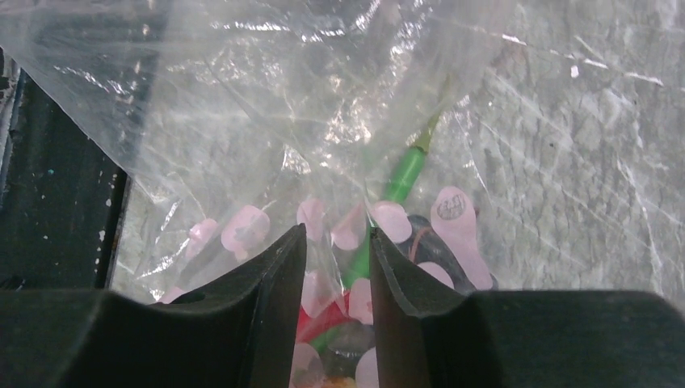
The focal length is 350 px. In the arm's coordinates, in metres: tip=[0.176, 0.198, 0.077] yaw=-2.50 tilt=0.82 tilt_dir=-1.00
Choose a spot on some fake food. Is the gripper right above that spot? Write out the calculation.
Fake food: at (401, 179)
Where the gripper would land: (332, 218)
Error right in the picture ≈ 0.042 m
Error up in the picture ≈ 0.023 m
Picture right, in the arm's axes = (cos(yaw), sin(yaw)) = (cos(-2.50), sin(-2.50)) = (-0.801, -0.598)
Picture up, in the arm's axes = (-sin(yaw), cos(yaw)) = (0.598, -0.801)
Move = error right × picture right + error up × picture up = 0.042 × (-0.801, -0.598) + 0.023 × (0.598, -0.801) = (-0.020, -0.044) m
Target = tip + move = (0.176, 0.198) + (-0.020, -0.044) = (0.156, 0.154) m
Length of the move = √((-0.020)² + (-0.044)²) = 0.048 m
Lined up (within 0.02 m)? 0.048 ≥ 0.02, so no
